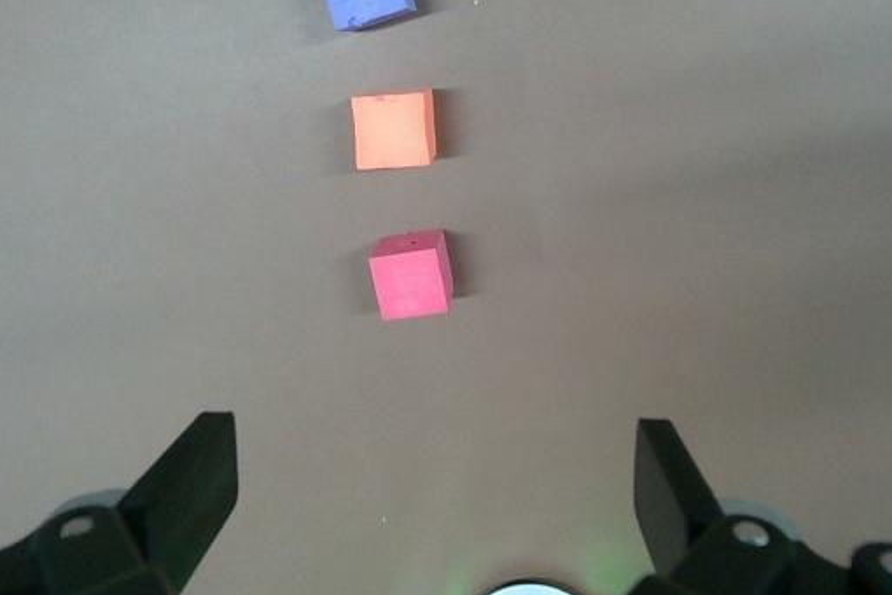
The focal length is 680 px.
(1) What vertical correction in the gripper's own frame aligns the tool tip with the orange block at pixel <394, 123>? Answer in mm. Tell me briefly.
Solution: It's 90 mm up in the gripper's frame.
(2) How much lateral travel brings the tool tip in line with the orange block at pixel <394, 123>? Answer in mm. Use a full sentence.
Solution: Compared with the fingertips, the orange block at pixel <394, 123> sits off to the side by 60 mm left.
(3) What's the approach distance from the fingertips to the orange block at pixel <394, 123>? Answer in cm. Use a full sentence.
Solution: To be level with the orange block at pixel <394, 123>, the gripper must still advance 40.2 cm.
